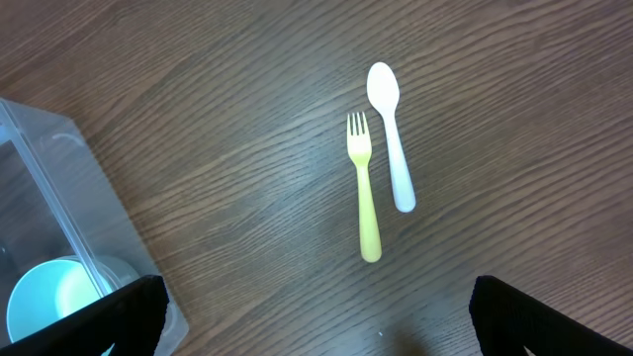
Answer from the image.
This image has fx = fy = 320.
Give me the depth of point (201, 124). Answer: 36.9 centimetres, roughly.
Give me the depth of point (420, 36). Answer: 34.5 centimetres, roughly.
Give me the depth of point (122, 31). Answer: 37.6 centimetres, roughly.
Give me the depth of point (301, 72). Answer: 35.7 centimetres, roughly.
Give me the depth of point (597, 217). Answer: 33.1 centimetres, roughly.
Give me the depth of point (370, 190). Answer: 35.0 centimetres, roughly.
